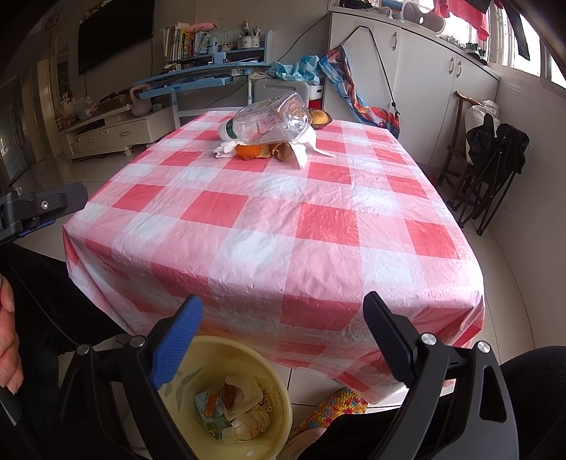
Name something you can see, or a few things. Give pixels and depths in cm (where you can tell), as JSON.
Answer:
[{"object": "folded black chair", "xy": [492, 156]}, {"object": "peels", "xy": [253, 151], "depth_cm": 28.6}]

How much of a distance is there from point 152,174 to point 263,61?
1271mm

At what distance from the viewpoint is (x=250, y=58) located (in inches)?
39.84

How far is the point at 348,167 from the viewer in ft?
0.945

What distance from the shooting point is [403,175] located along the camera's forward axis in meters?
0.285

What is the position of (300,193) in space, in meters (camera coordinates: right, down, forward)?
(0.019, -0.048, 0.232)

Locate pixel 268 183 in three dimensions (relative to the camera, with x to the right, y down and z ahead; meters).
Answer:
(-0.016, -0.062, 0.243)

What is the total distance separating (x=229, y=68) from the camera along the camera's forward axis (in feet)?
2.700

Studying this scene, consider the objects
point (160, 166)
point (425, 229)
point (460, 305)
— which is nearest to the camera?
point (460, 305)

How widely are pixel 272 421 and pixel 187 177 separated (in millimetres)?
477

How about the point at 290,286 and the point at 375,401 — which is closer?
the point at 290,286

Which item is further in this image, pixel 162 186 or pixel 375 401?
pixel 375 401

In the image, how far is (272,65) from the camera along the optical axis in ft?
3.222

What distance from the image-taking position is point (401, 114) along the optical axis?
1.000 meters

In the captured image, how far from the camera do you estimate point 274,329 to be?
0.636 feet

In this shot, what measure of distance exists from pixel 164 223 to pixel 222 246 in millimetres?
70

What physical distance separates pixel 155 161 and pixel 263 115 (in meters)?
0.188

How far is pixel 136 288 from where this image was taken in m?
0.203
